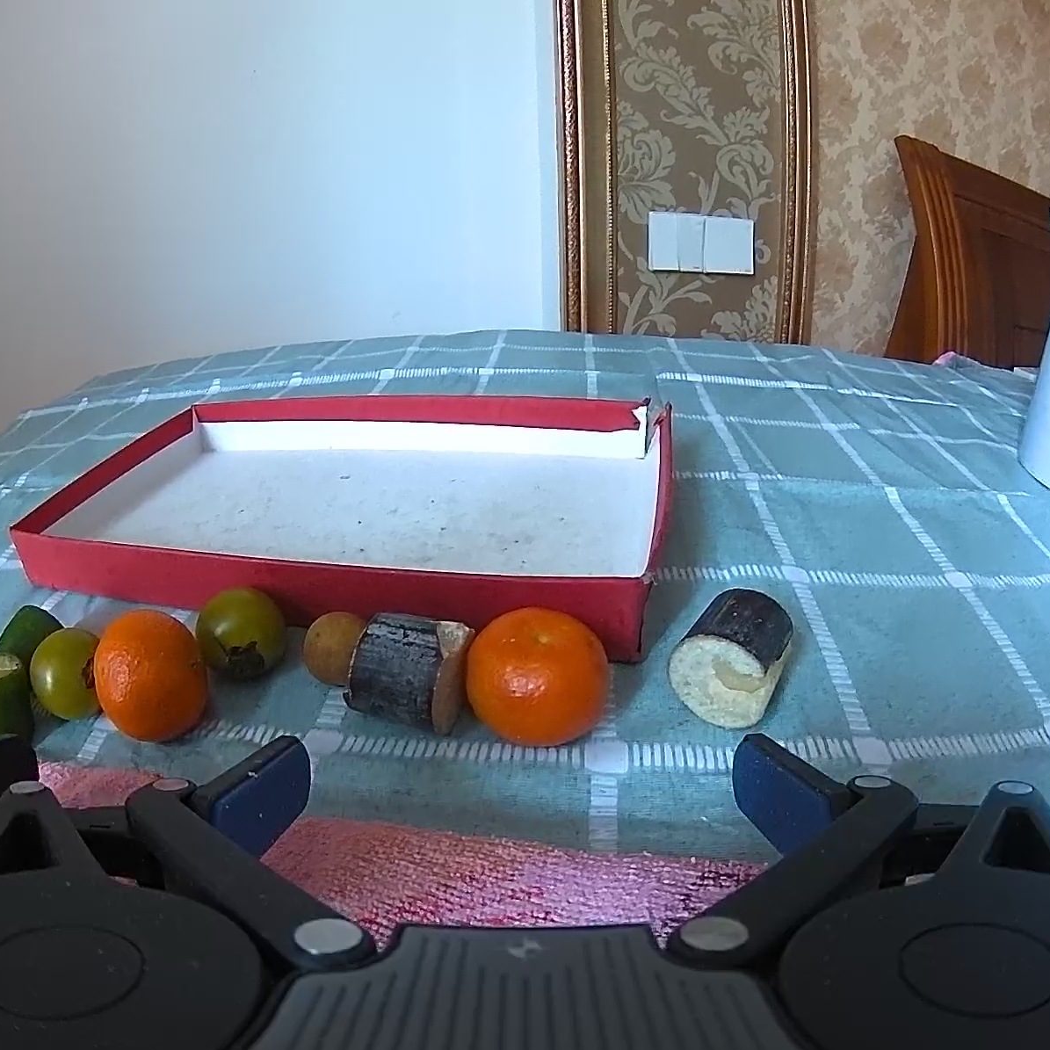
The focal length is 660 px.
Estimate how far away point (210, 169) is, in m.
0.738
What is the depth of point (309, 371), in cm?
59.3
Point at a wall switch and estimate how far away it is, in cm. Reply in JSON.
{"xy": [727, 235], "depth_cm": 85.7}
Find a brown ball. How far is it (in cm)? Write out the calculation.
Pixel: (331, 640)
Endpoints: (319, 680), (341, 612)
Size in the image = √((341 - 319)² + (680 - 612)²) = 71 px
Physical size ≈ 2.5 cm
Distance = focal length · physical size / size in the image = 660 · 2.5 / 71 = 23.2 cm
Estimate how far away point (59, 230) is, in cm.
71.6
